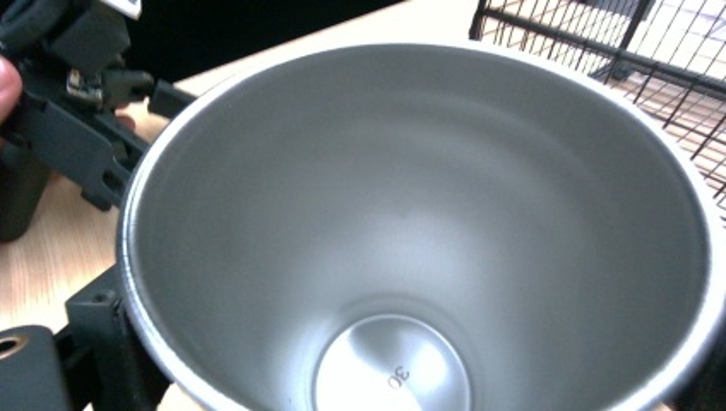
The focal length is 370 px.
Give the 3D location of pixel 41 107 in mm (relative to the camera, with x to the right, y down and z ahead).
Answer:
(-142, -44, 164)

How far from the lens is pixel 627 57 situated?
0.137 m

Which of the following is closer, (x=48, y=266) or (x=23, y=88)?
(x=23, y=88)

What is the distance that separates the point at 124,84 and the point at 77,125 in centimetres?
7.9

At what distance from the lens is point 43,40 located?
164 mm

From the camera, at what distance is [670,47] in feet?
1.135

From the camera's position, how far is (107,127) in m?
0.182

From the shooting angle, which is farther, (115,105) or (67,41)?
(115,105)

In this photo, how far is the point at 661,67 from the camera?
130 millimetres

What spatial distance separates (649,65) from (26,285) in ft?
1.027

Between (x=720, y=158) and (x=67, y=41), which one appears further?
(x=720, y=158)

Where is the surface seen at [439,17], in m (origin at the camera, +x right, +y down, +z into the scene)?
(0.088, -0.214, 0.424)

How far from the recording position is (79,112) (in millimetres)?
175

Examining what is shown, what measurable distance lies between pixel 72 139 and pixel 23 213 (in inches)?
3.52

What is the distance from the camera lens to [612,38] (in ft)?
1.181

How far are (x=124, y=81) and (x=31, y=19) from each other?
78 millimetres

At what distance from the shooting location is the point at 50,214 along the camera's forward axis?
0.786 feet
